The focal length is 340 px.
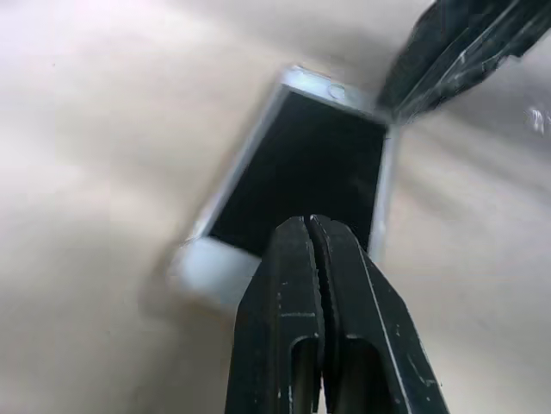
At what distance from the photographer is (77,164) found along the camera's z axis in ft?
0.38

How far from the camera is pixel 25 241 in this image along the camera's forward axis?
0.323 ft

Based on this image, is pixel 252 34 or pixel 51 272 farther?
pixel 252 34

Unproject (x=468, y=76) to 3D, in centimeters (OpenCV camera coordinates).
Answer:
(7.2, -4.9, 12.4)

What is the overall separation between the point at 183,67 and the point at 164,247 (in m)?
0.10

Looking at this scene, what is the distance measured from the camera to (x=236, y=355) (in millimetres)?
56

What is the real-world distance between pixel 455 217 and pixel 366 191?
0.127 feet

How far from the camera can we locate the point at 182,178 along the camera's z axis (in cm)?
12.0

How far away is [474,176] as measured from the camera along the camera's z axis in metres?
0.15

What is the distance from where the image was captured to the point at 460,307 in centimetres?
10.9

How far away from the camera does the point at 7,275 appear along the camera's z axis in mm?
92

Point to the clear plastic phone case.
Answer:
(196, 268)

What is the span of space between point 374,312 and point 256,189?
0.228 ft

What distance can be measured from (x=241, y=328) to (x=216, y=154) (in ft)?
0.27

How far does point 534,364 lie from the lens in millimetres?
101

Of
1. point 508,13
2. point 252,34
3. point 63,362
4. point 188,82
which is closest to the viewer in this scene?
point 63,362

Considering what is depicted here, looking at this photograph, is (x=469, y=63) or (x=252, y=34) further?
(x=252, y=34)

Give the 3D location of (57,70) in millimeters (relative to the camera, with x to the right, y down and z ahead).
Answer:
(-94, -59, 144)
